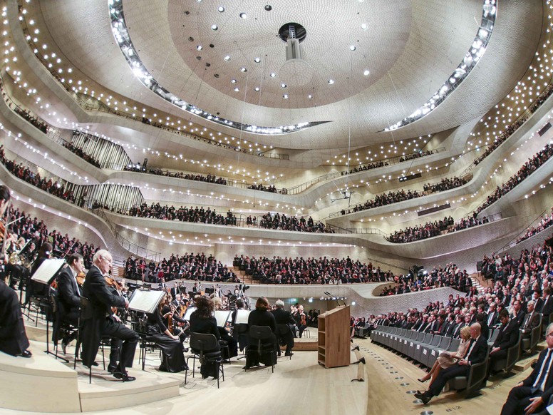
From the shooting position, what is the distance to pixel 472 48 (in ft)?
57.1

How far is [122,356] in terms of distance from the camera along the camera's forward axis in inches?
133

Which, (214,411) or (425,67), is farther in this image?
(425,67)

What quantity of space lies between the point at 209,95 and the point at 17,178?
38.1ft

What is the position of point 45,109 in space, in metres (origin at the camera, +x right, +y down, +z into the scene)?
(-11.98, -5.07, 18.26)

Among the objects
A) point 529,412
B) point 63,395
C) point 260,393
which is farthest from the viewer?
point 260,393

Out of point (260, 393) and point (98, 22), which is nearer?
point (260, 393)

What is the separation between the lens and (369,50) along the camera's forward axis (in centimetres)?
1786

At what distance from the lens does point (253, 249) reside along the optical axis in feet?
78.9

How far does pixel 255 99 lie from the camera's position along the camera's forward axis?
22.3m

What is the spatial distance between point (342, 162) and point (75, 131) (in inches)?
760

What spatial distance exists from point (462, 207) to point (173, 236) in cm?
1899

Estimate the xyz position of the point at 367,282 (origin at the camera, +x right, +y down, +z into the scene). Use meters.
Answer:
(5.36, 4.40, 21.12)

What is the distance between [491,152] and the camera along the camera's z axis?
69.8 ft

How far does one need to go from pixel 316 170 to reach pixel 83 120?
57.0ft

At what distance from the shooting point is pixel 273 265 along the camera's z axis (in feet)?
68.5

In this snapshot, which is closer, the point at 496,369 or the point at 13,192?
the point at 496,369

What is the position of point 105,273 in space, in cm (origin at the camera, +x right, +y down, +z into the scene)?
(-175, 68, 363)

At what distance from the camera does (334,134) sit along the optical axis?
85.3ft

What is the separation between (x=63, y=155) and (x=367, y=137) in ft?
64.2

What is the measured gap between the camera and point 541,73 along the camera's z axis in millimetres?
18193

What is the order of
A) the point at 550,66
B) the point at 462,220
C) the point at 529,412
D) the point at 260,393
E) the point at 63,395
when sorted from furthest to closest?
the point at 462,220
the point at 550,66
the point at 260,393
the point at 529,412
the point at 63,395

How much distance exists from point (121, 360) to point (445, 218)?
23054mm
